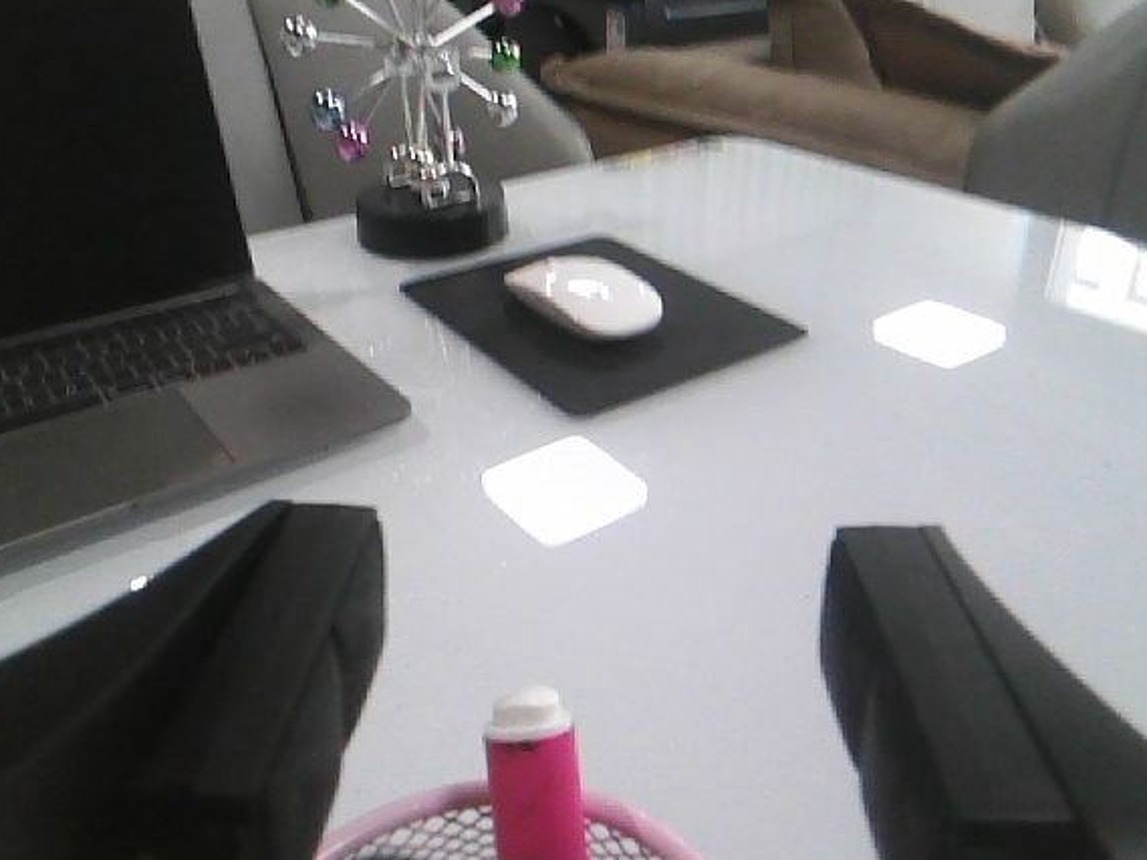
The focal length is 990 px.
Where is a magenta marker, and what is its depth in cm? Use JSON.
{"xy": [535, 786], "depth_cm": 16.6}
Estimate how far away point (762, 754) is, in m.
0.307
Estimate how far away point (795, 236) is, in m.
0.718
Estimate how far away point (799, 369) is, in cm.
53.3
